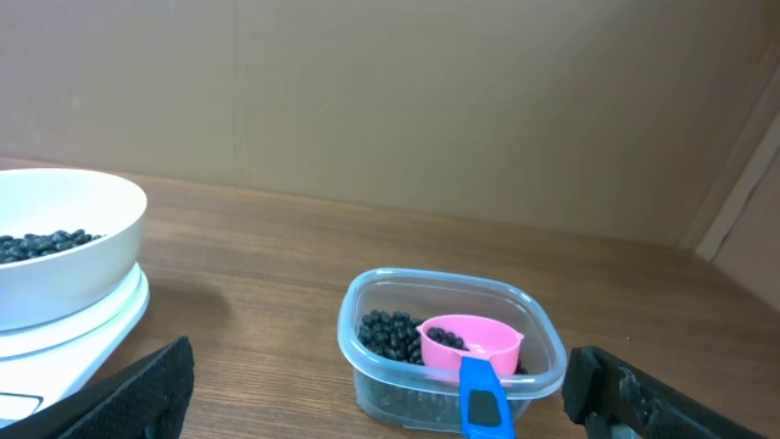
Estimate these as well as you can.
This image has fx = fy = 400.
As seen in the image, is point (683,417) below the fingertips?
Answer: Yes.
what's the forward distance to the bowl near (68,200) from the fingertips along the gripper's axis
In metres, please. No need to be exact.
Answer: About 0.26 metres.
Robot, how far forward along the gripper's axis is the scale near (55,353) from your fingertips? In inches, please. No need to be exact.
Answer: It's 5 inches.
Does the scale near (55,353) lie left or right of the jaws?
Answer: The scale near (55,353)? left.
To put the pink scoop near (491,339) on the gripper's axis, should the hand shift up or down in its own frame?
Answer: It's down.
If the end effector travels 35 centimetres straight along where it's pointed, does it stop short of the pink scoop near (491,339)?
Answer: no
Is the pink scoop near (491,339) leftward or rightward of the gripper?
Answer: My answer: right.
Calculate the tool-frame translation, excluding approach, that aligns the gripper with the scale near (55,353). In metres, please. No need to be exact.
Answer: The gripper should go 0.23 metres to the left and 0.13 metres down.
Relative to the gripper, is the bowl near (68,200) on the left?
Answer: yes
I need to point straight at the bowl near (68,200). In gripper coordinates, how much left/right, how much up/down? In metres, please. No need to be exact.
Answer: Aligning the claw with the bowl near (68,200) in the gripper's own frame takes 0.29 metres to the left and 0.06 metres down.
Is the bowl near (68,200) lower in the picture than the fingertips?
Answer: No.
